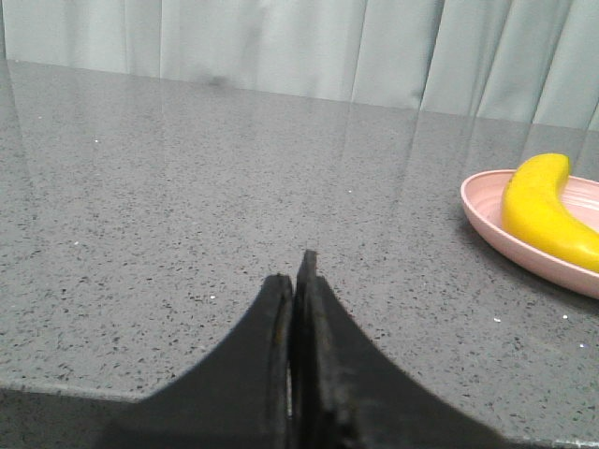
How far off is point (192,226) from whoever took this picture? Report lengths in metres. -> 0.322 m
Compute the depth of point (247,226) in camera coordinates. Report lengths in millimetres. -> 331 mm
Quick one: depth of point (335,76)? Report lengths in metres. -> 0.769 m
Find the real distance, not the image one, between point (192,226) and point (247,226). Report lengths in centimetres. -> 3.9 cm
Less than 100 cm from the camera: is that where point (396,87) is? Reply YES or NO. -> YES
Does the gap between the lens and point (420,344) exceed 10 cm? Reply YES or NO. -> YES
